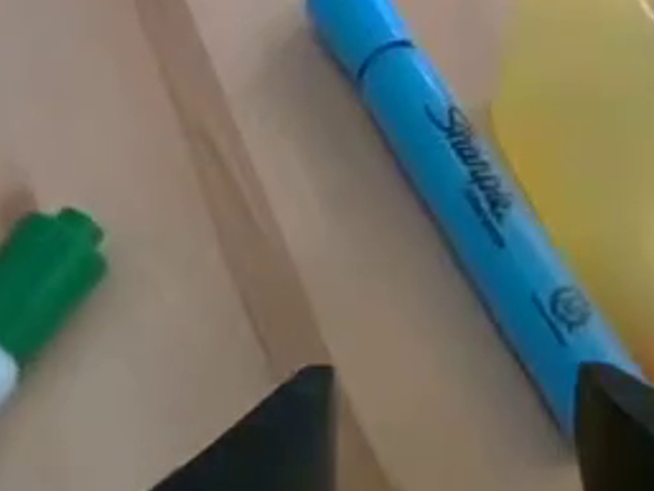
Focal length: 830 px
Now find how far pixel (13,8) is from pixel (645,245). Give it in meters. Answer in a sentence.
Measured in 3D, the distance from pixel (645,245) to pixel (13,8) is 0.144m.
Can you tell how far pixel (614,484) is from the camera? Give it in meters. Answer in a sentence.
Pixel (614,484) lies at roughly 0.089m from the camera.
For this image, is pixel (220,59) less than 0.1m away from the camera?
no
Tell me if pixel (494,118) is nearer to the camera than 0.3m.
yes
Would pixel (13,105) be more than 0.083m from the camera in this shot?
yes
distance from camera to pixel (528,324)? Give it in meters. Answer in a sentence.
Pixel (528,324) sits 0.154m from the camera.
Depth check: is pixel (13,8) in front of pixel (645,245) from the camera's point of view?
no
